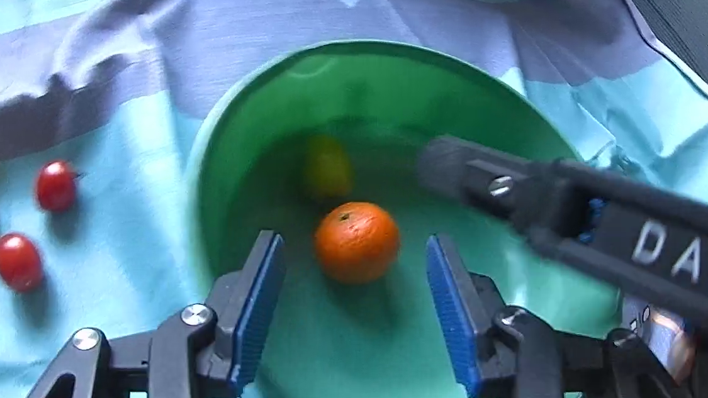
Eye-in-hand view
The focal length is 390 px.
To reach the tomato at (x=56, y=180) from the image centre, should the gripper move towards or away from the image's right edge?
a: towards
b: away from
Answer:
b: away from
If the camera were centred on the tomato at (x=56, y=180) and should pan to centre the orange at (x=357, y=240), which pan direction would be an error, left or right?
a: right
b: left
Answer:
b: left
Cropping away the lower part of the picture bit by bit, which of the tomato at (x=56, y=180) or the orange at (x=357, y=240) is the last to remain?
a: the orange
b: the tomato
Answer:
b: the tomato
